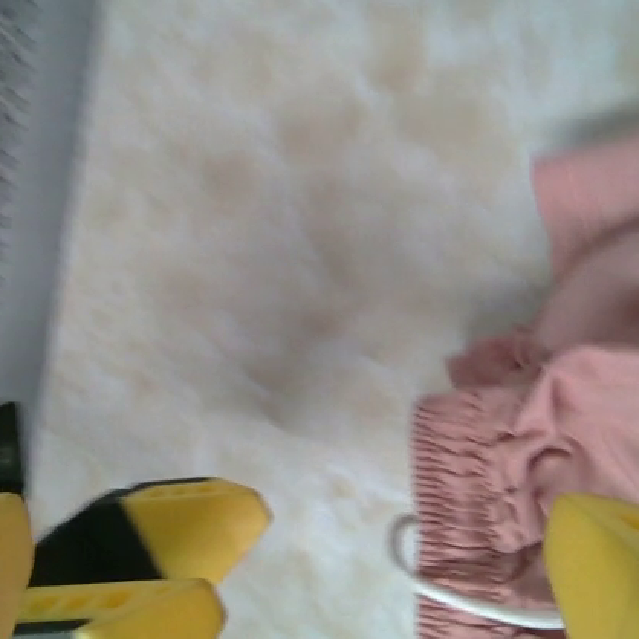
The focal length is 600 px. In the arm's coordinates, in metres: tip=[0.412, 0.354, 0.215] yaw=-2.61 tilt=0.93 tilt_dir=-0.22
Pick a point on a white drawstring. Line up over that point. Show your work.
White drawstring: pixel (520, 618)
Where the gripper would land: (599, 441)
Gap right in the image ≈ -0.024 m
Gap up in the image ≈ -0.059 m
Image right, in the arm's axes = (cos(yaw), sin(yaw)) = (cos(-2.61), sin(-2.61)) = (-0.862, -0.507)
Image up, in the arm's axes = (-sin(yaw), cos(yaw)) = (0.507, -0.862)
Move = gap right × image right + gap up × image up = -0.024 × (-0.862, -0.507) + (-0.059) × (0.507, -0.862) = (-0.009, 0.063) m
Goal = tip + move = (0.412, 0.354) + (-0.009, 0.063) = (0.403, 0.417) m
Distance to move = √((-0.009)² + 0.063²) = 0.064 m
Lined up before moving (within 0.02 m)? 0.064 ≥ 0.02, so no
